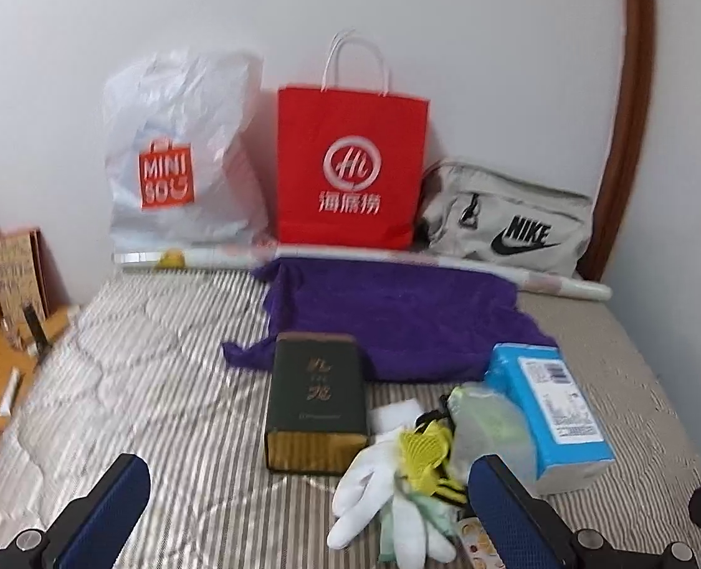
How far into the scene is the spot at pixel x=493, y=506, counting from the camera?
3.4 inches
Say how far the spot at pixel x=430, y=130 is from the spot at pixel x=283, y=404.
23.2 inches
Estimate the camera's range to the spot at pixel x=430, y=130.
26.6 inches
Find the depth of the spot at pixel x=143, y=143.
18.8 inches
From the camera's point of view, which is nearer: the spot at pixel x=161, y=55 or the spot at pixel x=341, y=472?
The spot at pixel x=341, y=472
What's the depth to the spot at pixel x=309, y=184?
23.2 inches
